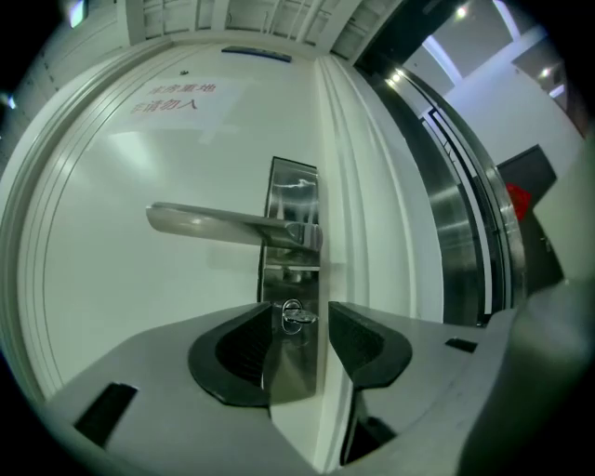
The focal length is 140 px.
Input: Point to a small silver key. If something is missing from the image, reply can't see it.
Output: [294, 314]
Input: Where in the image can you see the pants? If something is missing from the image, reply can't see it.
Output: can't see it
